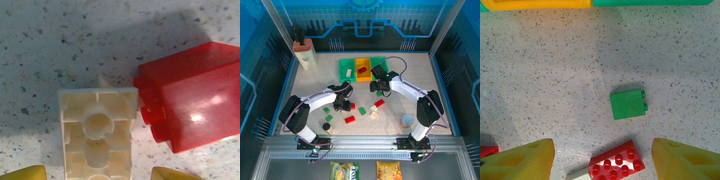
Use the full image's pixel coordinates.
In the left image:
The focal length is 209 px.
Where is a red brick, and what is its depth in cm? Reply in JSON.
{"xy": [202, 98], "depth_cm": 7.6}
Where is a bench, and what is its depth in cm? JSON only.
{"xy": [4, 53], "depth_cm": 9.6}
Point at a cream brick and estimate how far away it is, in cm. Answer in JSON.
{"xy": [98, 149], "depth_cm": 9.5}
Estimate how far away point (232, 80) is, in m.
0.07
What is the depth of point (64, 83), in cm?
10.3
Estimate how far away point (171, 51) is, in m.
0.10
